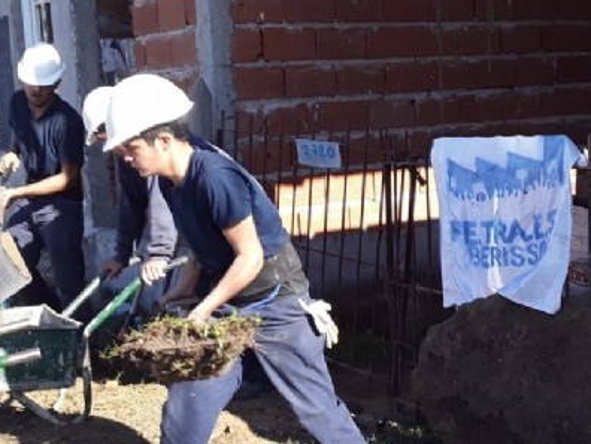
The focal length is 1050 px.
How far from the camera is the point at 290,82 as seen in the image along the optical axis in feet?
21.1

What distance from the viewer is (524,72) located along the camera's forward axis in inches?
288

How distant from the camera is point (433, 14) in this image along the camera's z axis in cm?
687

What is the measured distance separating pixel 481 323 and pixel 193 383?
1.34 metres

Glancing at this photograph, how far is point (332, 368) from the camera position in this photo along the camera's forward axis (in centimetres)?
629

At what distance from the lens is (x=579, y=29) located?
7522 mm

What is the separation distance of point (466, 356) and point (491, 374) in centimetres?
16

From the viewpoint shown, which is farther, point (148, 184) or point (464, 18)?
point (464, 18)

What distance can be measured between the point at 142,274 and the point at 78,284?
209cm

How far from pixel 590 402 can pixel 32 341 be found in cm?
267

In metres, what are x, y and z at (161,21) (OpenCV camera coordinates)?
(-0.85, -1.27, 6.75)

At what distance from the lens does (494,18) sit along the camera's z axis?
281 inches

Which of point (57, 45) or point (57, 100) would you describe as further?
point (57, 45)

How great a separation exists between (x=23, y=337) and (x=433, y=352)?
78.4 inches

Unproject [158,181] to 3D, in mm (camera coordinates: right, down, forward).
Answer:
(-585, -173, 4545)

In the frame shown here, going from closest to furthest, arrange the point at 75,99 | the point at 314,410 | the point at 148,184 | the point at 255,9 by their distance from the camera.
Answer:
the point at 314,410 → the point at 148,184 → the point at 255,9 → the point at 75,99

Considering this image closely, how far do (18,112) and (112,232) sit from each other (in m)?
1.46

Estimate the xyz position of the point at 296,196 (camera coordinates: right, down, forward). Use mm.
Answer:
(6, -157, 6507)

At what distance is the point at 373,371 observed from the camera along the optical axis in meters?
6.04

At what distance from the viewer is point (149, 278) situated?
4497mm

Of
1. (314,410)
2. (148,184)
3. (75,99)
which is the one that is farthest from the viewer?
(75,99)

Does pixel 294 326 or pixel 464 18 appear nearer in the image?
pixel 294 326

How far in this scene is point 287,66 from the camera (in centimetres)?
640
